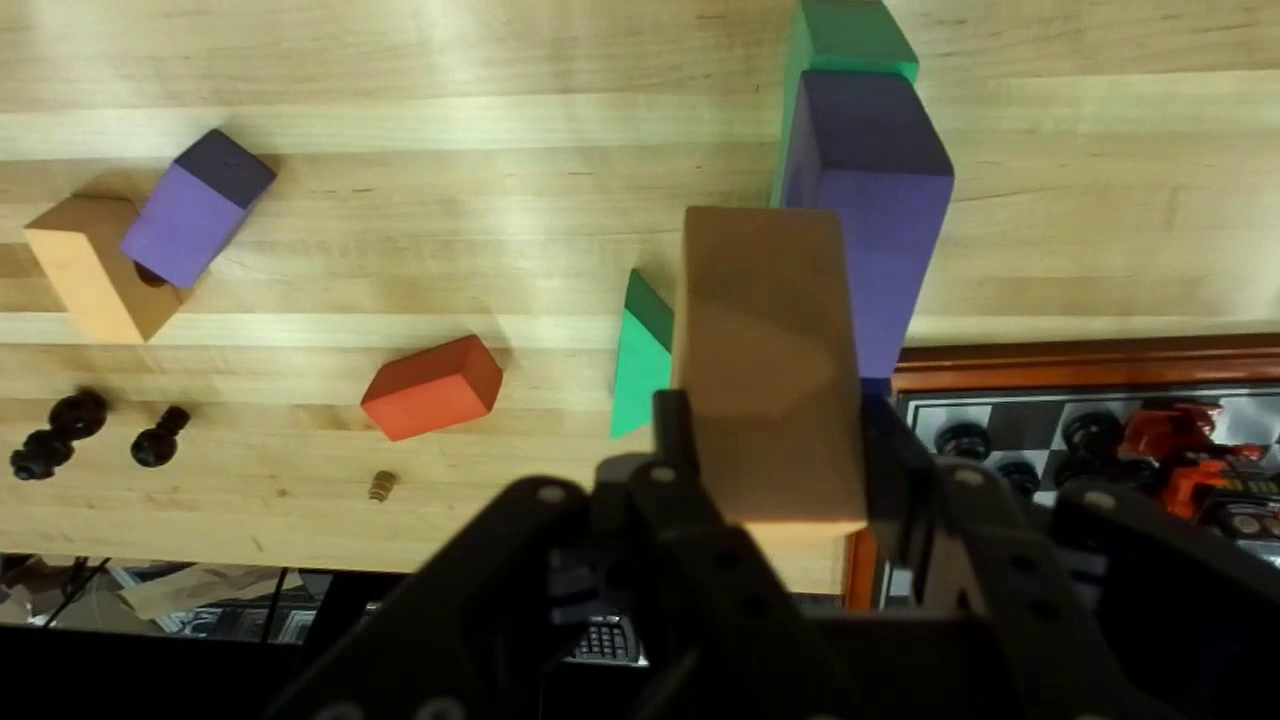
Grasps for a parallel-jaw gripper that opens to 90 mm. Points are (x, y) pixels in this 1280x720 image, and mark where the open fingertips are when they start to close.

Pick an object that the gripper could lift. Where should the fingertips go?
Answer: [[157, 165], [262, 238]]

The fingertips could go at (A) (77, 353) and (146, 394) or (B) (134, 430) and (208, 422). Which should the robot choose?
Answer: B

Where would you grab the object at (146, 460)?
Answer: [[158, 405], [182, 445]]

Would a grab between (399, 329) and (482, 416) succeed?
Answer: Yes

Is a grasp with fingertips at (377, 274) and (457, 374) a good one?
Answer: No

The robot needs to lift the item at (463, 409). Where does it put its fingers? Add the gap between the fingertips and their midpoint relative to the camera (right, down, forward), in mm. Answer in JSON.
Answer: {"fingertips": [[408, 336], [505, 401]], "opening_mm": 73, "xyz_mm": [-114, 6, 459]}

